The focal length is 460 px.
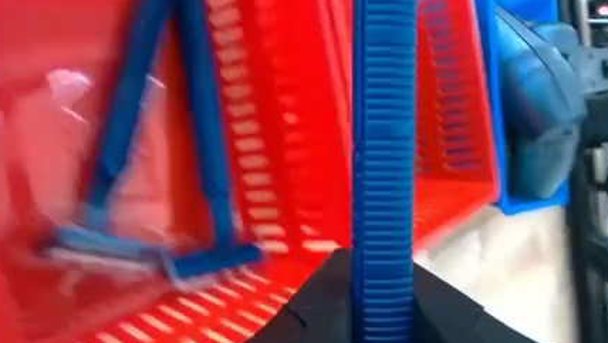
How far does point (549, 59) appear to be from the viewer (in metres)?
0.243

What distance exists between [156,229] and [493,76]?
190 millimetres

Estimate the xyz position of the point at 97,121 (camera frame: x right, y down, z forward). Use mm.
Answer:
(-69, -16, 157)

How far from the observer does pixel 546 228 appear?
1.461 ft

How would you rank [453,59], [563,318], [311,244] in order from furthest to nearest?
[563,318] → [453,59] → [311,244]

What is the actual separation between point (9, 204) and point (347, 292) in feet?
0.363

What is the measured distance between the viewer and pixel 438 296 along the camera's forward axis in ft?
0.257

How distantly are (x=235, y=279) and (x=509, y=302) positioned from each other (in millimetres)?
294

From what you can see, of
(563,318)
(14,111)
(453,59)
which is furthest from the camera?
(563,318)

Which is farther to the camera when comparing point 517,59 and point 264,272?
point 517,59

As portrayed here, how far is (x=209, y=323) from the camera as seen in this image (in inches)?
5.84

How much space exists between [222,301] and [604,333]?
0.521m

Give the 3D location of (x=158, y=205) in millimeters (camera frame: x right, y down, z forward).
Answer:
(-52, 12, 168)

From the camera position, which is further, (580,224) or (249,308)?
(580,224)

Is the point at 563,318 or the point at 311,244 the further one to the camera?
the point at 563,318

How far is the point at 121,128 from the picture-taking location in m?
0.157

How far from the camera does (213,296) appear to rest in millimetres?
165

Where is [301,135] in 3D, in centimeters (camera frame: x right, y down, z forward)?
(-0.1, -1.3, 17.3)

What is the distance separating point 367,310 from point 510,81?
21.3 cm

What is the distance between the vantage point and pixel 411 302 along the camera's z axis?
77mm

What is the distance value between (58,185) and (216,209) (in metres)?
0.053

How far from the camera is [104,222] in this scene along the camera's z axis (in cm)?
15.3

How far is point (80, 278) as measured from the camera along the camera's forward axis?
148 millimetres
